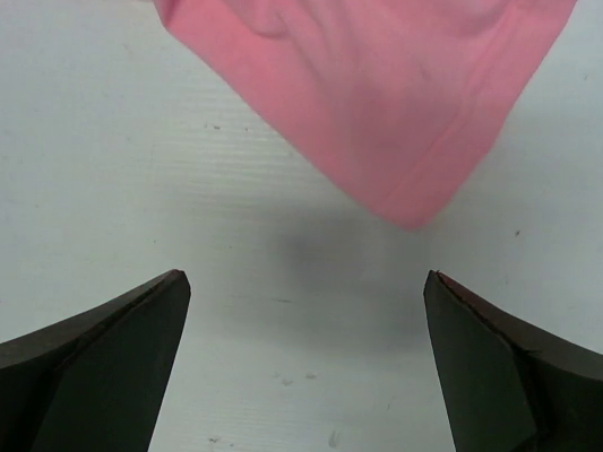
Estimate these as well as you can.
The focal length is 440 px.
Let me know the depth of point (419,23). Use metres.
around 0.179 m
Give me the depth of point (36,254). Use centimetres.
around 24.8 cm
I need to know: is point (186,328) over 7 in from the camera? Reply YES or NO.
YES
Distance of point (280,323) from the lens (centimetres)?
around 24.6 cm
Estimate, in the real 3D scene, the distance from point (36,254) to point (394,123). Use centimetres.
around 20.2 cm
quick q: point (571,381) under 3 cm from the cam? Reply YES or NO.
NO
